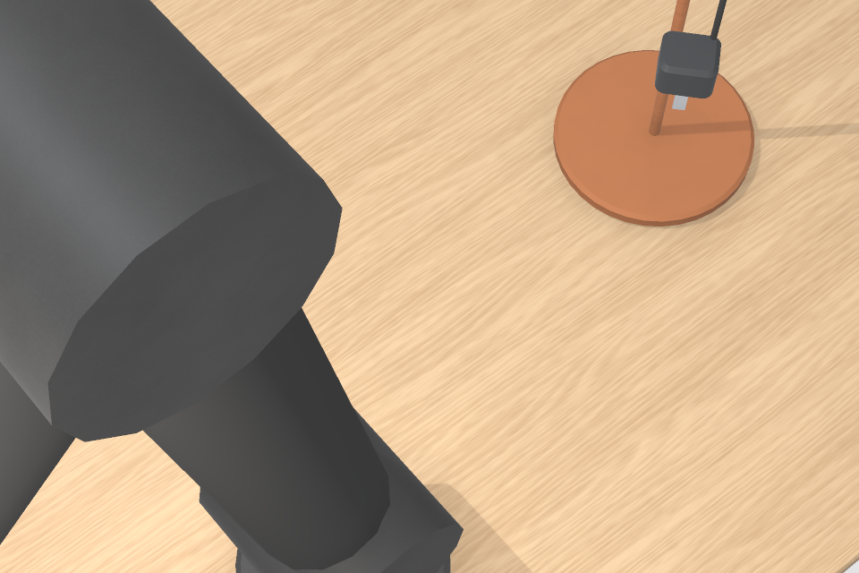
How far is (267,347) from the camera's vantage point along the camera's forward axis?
21.32 inches

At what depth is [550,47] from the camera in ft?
3.87

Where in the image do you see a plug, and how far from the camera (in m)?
(687, 66), 0.709 m

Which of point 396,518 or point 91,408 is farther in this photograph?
point 396,518

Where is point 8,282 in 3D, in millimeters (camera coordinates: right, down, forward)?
(-114, -1, 407)

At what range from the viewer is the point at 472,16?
3.912 ft

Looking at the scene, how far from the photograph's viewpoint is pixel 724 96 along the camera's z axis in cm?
114.0

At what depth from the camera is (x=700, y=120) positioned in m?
1.13

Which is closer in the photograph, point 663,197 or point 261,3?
point 663,197

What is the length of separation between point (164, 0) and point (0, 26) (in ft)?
2.63

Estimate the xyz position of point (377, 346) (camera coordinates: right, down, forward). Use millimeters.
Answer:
(-37, 43, 1070)

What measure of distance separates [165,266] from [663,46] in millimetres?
377

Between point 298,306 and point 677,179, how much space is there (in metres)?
0.67

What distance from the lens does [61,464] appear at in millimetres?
1036

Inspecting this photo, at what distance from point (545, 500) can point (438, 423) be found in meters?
0.09

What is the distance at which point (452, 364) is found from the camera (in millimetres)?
1063

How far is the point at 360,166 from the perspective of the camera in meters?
1.14

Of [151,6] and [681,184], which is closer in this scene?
[151,6]
